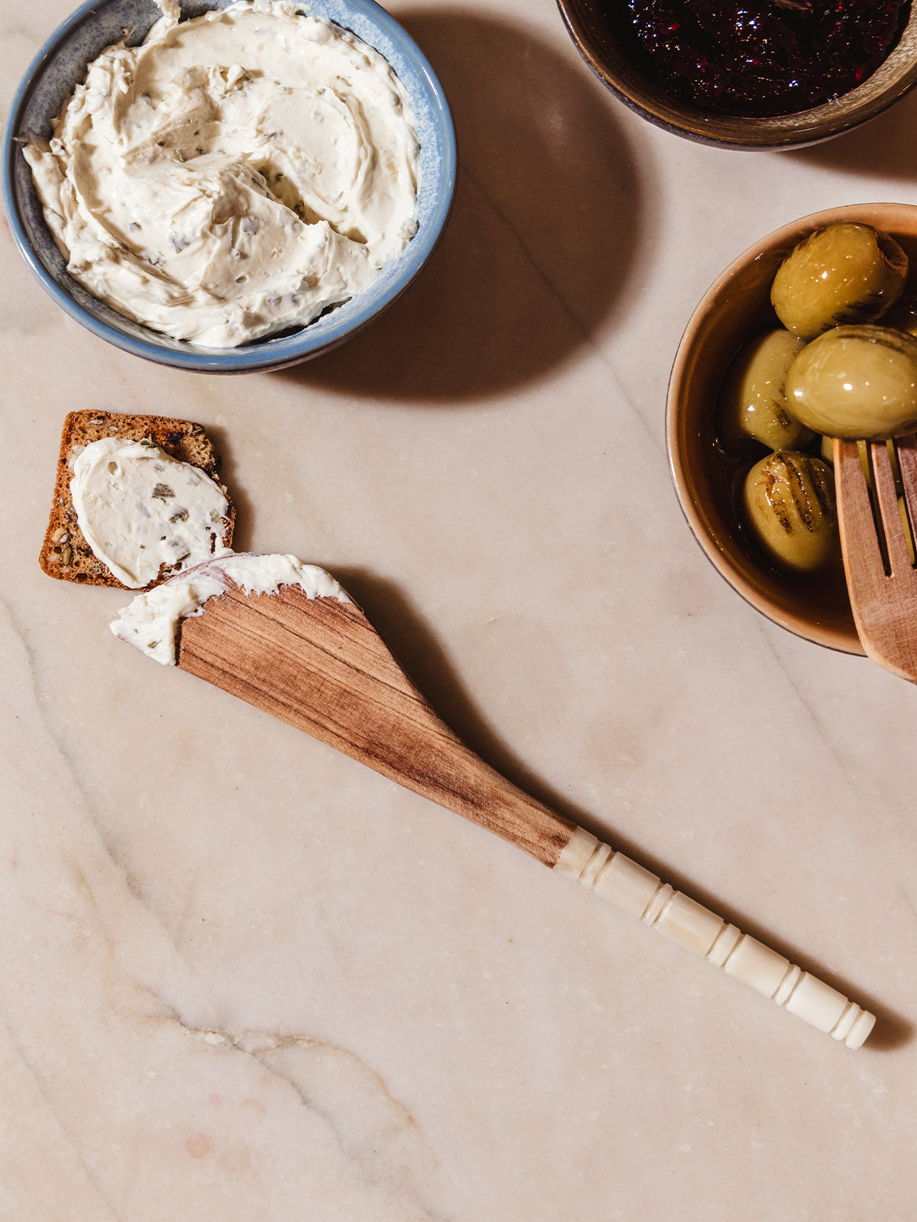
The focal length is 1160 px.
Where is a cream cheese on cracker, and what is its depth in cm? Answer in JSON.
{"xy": [146, 510], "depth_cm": 23.5}
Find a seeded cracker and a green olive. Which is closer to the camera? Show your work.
Seeded cracker: pixel (128, 428), depth ≈ 23.8 cm
Green olive: pixel (837, 279), depth ≈ 19.6 cm
Depths: 19.6 < 23.8
Closer: green olive
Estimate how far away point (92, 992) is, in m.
0.242
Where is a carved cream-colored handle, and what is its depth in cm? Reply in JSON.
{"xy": [713, 938], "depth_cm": 23.4}
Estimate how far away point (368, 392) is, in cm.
24.1
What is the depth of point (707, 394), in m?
0.216
